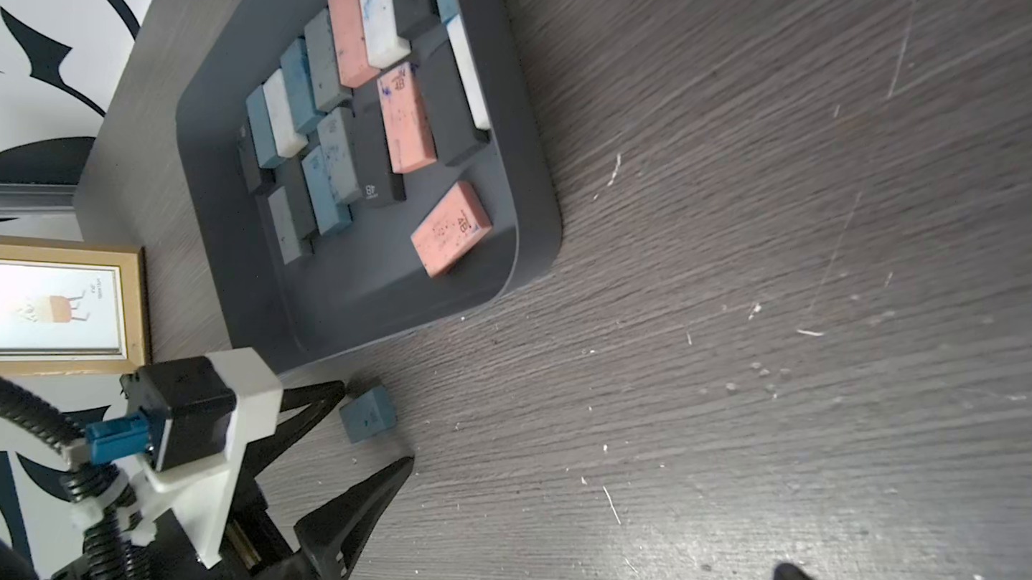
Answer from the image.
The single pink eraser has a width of 3 cm.
